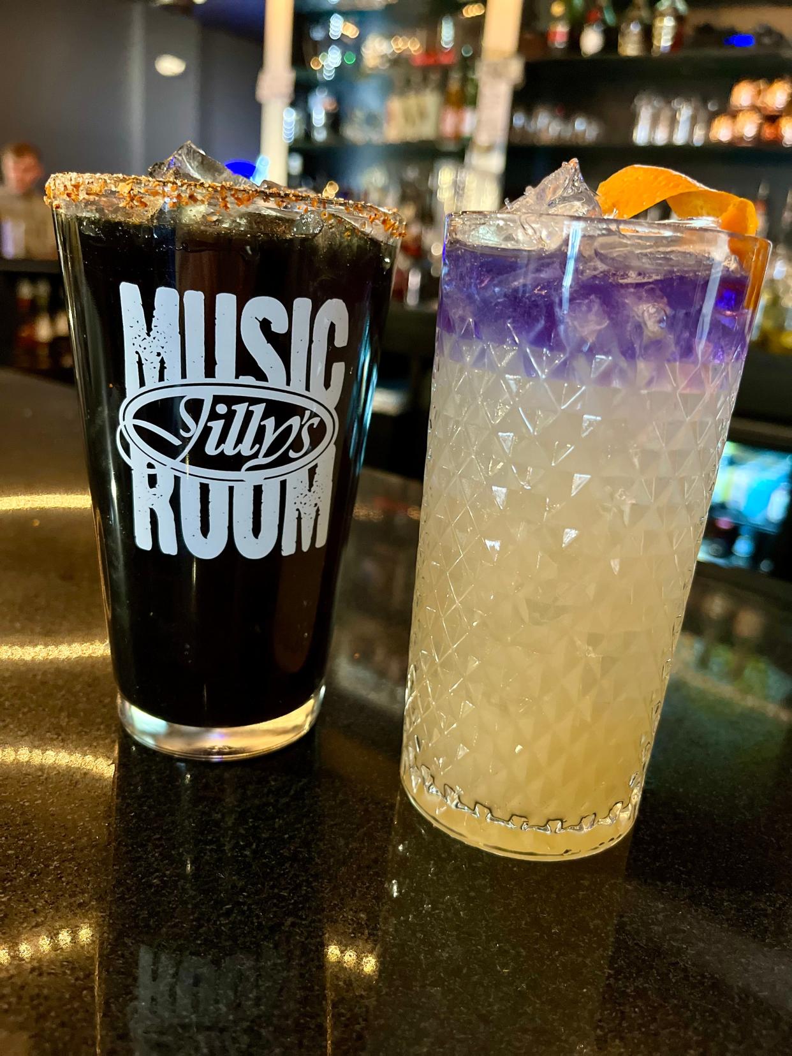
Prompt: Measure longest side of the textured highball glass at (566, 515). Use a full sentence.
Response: The physical length of the textured highball glass at (566, 515) comes to roughly 15.9 centimeters.

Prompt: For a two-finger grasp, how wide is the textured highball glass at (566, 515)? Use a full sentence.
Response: Edge to edge, the textured highball glass at (566, 515) spans 6.9 centimeters.

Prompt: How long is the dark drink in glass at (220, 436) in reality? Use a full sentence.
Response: The real-world length of the dark drink in glass at (220, 436) comes to approximately 14.4 centimeters.

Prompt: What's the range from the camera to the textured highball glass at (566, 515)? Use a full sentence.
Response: Seen from the camera, the textured highball glass at (566, 515) lies at a depth of 29.4 centimeters.

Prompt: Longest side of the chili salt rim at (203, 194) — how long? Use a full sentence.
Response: The overall length of the chili salt rim at (203, 194) works out to 8.3 centimeters.

